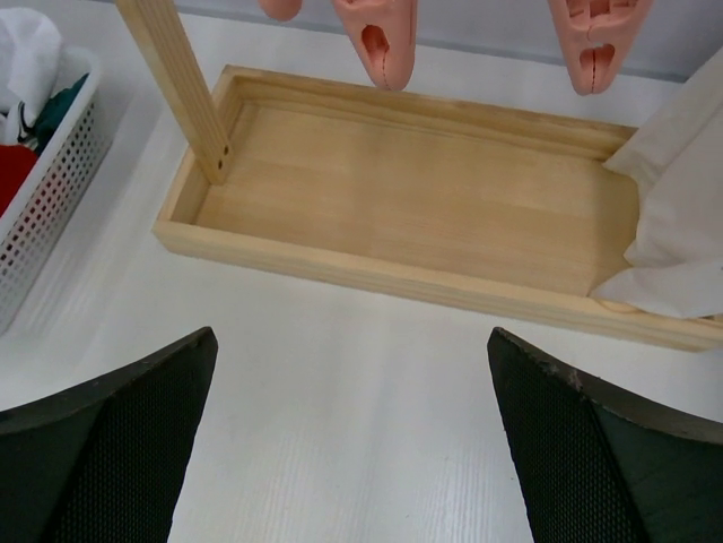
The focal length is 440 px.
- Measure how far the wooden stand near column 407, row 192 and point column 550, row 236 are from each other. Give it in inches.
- Roughly 6.7 in.
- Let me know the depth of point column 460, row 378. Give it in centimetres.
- Roughly 43.9 cm.
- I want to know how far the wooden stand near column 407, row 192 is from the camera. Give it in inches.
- Roughly 20.4 in.
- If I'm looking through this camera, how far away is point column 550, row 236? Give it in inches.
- Roughly 19.5 in.
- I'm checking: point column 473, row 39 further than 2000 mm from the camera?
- Nope.
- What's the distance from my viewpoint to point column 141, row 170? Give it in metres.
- Roughly 0.539 m.
